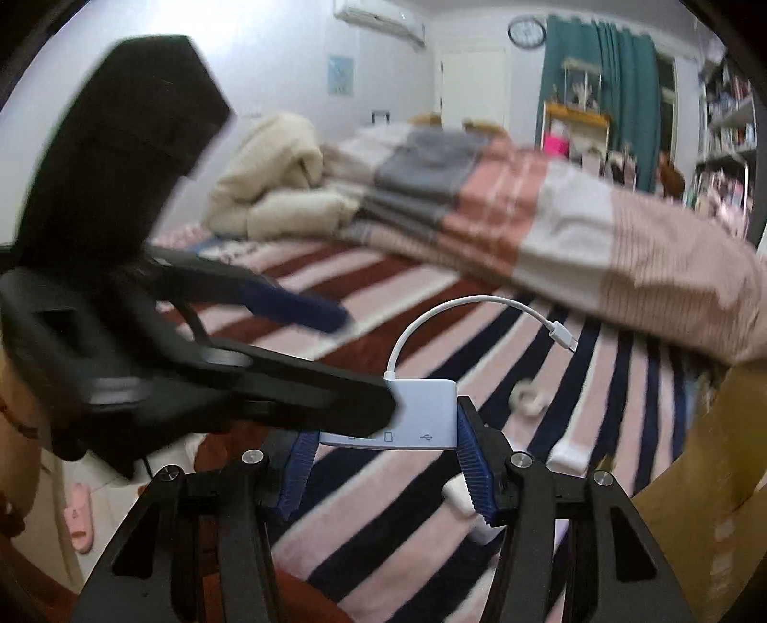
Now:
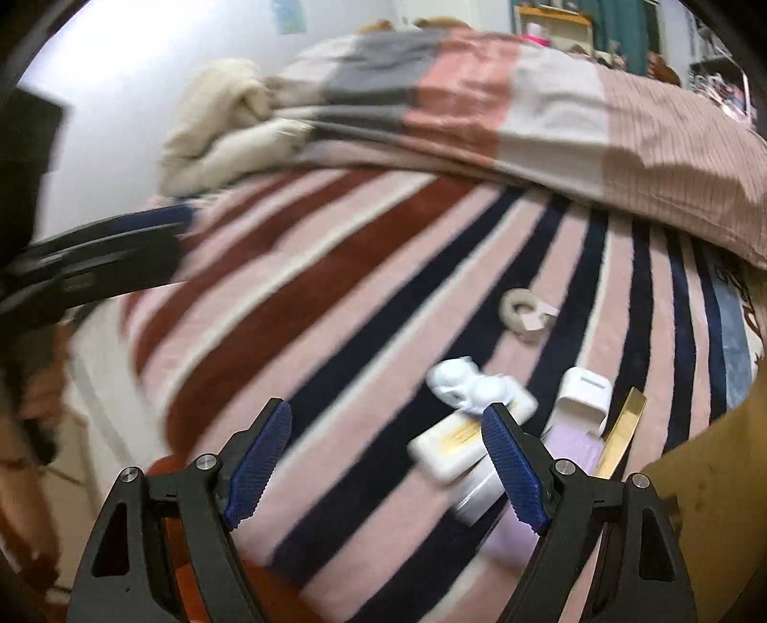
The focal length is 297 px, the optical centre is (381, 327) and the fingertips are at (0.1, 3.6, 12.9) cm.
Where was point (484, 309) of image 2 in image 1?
[496, 395]
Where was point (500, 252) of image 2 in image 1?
[511, 352]
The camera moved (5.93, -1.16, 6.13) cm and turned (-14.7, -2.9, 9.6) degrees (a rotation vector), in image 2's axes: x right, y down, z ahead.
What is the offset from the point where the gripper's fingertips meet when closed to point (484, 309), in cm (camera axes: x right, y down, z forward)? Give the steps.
In image 1: (496, 395)
Lens distortion: too large to triangulate
Depth ≈ 24.1 cm
Right of the camera ≈ 8.7 cm
Down from the camera ≈ -1.5 cm
From the fingertips = (right, down, depth) - fingertips = (8.7, -1.5, 24.1) - (0.1, 3.6, 12.9) = (8.6, -5.1, 11.2) cm
Between the fingers? no
